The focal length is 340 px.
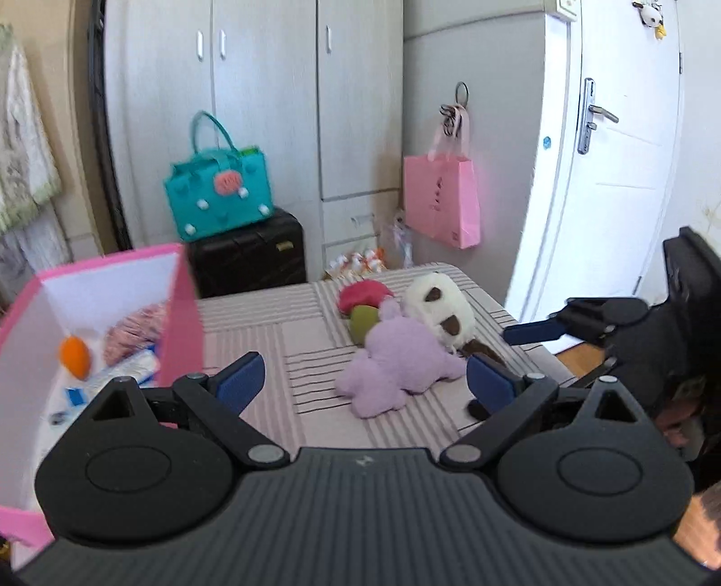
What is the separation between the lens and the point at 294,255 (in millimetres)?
1008

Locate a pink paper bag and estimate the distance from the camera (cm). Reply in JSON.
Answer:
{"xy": [442, 203], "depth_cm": 99.0}

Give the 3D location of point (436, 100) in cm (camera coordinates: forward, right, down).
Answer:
(101.3, 25.1, -60.1)

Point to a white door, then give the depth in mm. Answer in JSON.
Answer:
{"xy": [622, 158], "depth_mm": 797}

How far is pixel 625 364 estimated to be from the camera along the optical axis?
155 mm

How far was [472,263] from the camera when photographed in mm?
1032

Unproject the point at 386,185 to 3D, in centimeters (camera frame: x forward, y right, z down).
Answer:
(130.5, 9.5, -36.7)

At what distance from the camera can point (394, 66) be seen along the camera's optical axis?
106.9 centimetres

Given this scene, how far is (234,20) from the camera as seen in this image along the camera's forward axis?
0.752 m

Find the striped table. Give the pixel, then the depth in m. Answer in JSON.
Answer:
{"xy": [280, 334], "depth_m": 0.366}

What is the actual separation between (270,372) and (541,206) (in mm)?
778

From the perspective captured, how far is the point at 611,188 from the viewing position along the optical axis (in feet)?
2.758

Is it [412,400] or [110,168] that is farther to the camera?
[110,168]

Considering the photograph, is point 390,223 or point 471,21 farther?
point 390,223

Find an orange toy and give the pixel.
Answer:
(75, 356)

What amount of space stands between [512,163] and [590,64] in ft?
1.274

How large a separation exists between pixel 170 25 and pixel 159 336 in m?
0.965

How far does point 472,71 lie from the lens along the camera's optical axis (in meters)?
0.821

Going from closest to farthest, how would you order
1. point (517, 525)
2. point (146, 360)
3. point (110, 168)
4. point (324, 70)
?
1. point (517, 525)
2. point (146, 360)
3. point (110, 168)
4. point (324, 70)

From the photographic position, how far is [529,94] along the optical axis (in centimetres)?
66.2

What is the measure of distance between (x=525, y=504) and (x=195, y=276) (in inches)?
39.53

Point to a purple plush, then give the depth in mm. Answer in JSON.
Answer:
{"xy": [397, 365], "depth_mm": 283}
